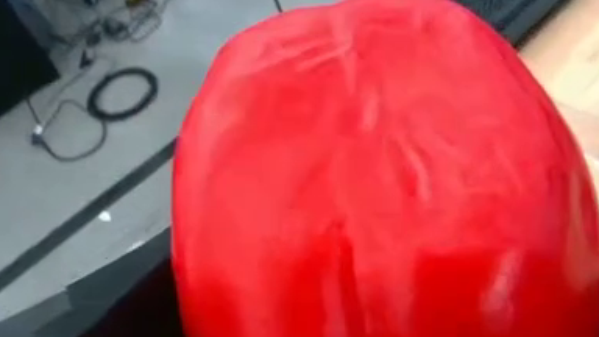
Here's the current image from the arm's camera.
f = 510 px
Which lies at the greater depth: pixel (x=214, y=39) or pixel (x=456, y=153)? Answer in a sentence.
In this photo, of pixel (x=214, y=39) and pixel (x=456, y=153), the more distant one is pixel (x=214, y=39).

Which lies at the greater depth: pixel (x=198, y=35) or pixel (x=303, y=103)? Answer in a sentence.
In this photo, of pixel (x=198, y=35) and pixel (x=303, y=103), the more distant one is pixel (x=198, y=35).

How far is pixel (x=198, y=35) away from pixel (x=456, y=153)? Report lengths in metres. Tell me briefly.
Straight-line distance, pixel (x=198, y=35) to pixel (x=456, y=153): 2.183 m.

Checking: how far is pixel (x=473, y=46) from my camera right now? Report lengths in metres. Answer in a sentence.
Seen from the camera, pixel (x=473, y=46) lies at a depth of 0.080 m.

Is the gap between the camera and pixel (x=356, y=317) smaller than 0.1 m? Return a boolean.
true

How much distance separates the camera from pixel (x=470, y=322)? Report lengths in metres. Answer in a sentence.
Measured from the camera, pixel (x=470, y=322) is 0.062 m away.

